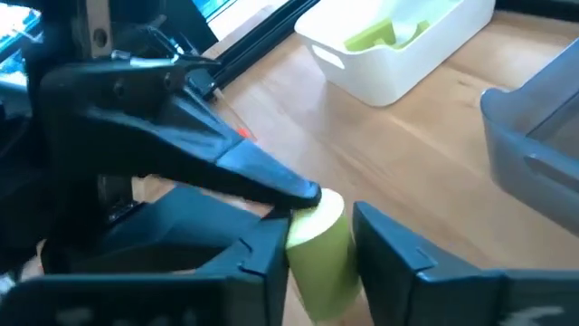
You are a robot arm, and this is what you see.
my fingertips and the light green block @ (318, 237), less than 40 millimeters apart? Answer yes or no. yes
